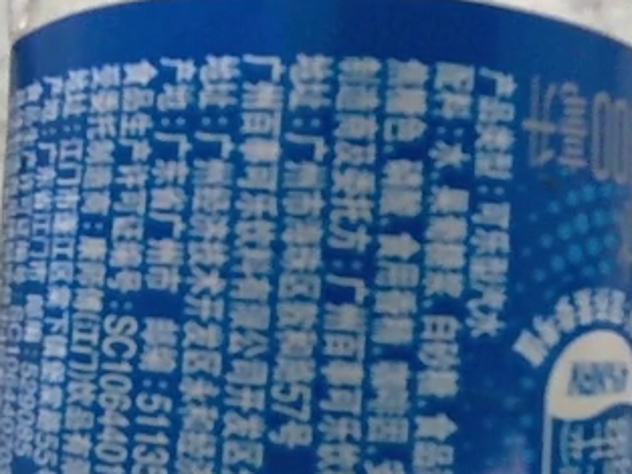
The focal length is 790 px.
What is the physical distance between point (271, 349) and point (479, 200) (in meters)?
0.02

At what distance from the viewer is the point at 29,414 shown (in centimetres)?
5.6

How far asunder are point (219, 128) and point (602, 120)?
0.095ft

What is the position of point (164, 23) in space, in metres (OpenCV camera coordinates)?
(-0.011, -0.015, 0.056)

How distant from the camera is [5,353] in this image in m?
0.06

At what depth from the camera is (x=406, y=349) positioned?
0.172 feet

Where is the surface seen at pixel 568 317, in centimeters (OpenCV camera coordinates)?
(1.8, 0.6, 5.7)

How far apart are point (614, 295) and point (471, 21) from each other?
23 millimetres

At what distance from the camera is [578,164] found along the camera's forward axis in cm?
5.9

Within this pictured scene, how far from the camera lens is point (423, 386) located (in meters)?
0.05

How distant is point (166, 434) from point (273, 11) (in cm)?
3.0

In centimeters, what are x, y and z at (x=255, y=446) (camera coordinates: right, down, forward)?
(-0.4, 1.4, 5.1)

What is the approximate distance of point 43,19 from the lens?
0.06 meters

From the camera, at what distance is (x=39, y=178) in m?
0.06

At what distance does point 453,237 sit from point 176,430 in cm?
2.3

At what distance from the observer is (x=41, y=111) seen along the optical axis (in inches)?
2.37

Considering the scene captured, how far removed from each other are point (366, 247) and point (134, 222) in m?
0.02

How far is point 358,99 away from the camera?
0.177 ft
